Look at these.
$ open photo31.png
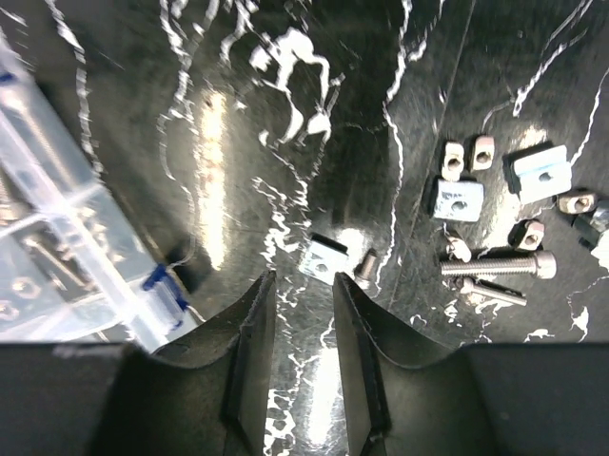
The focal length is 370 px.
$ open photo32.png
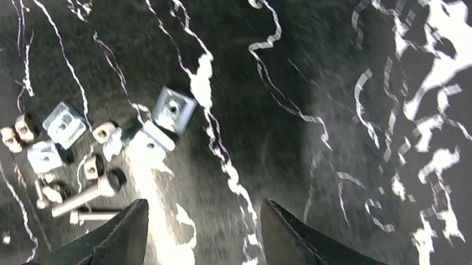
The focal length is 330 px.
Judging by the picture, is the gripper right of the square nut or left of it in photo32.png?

Right

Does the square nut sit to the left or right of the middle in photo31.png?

Right

